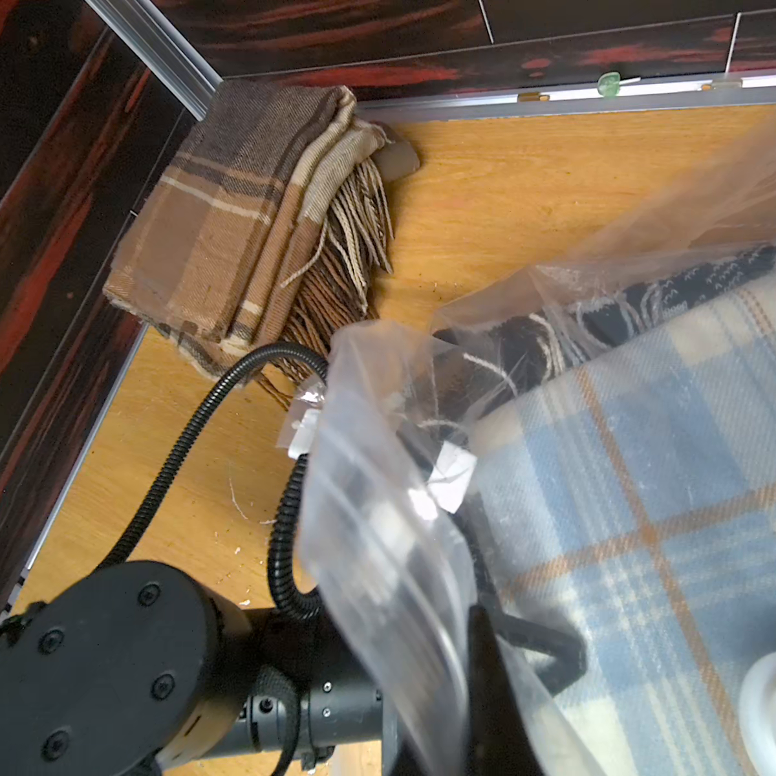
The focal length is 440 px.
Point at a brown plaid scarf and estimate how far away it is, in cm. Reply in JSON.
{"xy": [251, 254], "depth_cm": 38.2}
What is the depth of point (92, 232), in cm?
55.9
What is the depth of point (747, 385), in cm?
21.9
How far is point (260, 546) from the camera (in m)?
0.41
